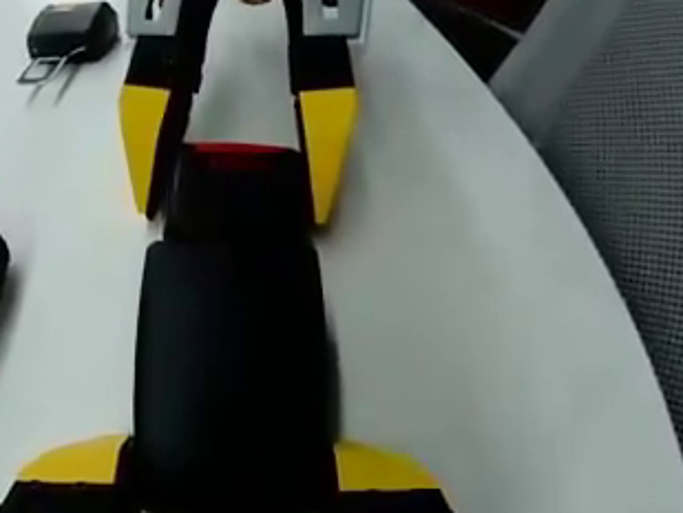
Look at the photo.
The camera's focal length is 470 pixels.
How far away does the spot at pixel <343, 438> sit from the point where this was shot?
About 13.2cm.

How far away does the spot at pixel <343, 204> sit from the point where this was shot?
About 19.1cm.

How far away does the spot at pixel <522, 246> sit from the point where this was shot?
About 19.7cm.

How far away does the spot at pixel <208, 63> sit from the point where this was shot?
About 24.4cm.

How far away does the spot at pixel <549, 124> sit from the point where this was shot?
About 26.5cm.

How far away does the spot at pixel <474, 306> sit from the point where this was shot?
About 17.2cm.

